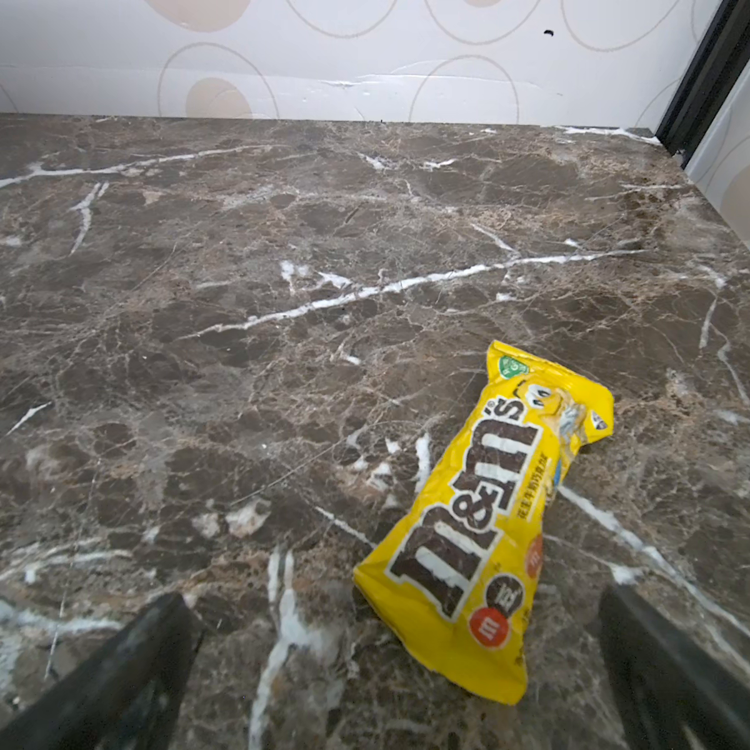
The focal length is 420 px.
**how much to nudge the hand left or right for the yellow candy bag at (x=485, y=519)
[1] right 30 millimetres
[2] left 30 millimetres**
[1]

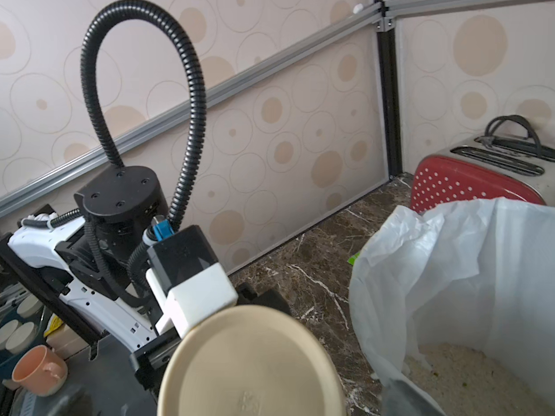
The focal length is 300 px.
**how much to nudge the hand left or right for the lid at (x=251, y=403)**
right 5 millimetres

